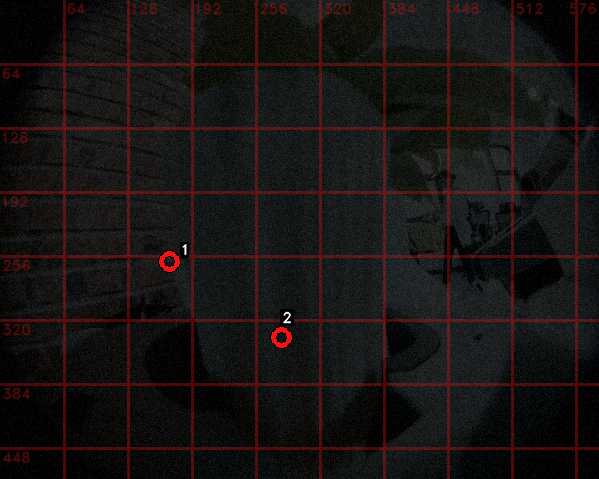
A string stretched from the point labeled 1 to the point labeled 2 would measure 14 inches.
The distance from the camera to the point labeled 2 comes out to 2 inches.
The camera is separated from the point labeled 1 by 10 inches.
